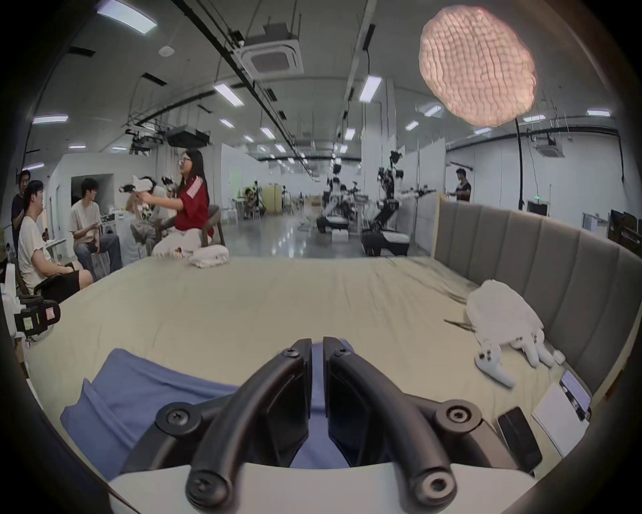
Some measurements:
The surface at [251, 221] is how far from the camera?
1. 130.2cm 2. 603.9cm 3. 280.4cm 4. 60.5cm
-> 2. 603.9cm
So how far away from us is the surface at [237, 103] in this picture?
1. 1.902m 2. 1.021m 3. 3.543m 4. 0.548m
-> 3. 3.543m
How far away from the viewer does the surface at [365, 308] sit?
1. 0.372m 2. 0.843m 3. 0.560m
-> 3. 0.560m
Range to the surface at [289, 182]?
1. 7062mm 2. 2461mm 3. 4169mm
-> 1. 7062mm
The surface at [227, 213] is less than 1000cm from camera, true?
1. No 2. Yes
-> 2. Yes
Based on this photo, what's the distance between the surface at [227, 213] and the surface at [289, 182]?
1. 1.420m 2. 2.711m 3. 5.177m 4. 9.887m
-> 2. 2.711m
